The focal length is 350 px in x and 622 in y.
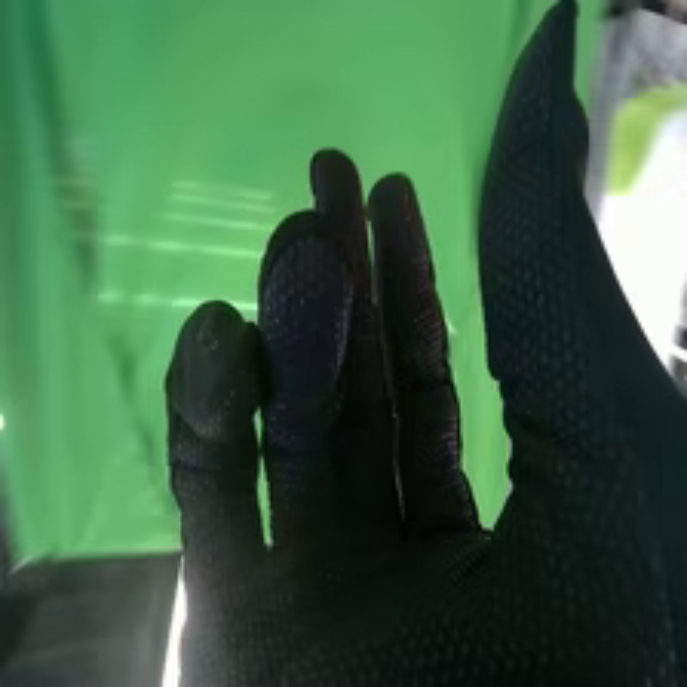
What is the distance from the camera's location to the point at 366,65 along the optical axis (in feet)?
3.493

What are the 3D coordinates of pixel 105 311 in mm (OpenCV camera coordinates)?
(-772, -54, 1102)

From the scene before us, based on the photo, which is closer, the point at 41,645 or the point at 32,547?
the point at 32,547

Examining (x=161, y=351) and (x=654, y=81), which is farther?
(x=654, y=81)

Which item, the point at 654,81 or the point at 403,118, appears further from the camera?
the point at 654,81

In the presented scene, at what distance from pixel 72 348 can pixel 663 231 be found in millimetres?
3443

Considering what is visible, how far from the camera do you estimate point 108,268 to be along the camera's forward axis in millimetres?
1074

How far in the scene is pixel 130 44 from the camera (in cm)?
94.4

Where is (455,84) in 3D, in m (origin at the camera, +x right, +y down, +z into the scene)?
(0.357, -0.475, 1.133)

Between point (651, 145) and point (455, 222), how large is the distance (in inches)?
79.84

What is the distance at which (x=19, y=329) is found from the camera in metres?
1.042

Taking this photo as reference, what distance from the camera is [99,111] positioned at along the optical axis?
972 mm

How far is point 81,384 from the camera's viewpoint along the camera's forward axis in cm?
113.3

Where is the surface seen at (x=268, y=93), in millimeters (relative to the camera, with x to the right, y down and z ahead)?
(-238, -423, 1048)

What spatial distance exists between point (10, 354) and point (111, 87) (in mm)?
566

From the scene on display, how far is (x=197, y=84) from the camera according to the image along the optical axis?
0.999m

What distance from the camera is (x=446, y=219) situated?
47.97 inches

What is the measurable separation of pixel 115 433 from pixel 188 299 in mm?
390

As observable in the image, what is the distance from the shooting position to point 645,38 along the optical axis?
7.004 feet

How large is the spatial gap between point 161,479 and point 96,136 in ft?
2.281

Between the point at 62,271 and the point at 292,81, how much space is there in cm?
77.1
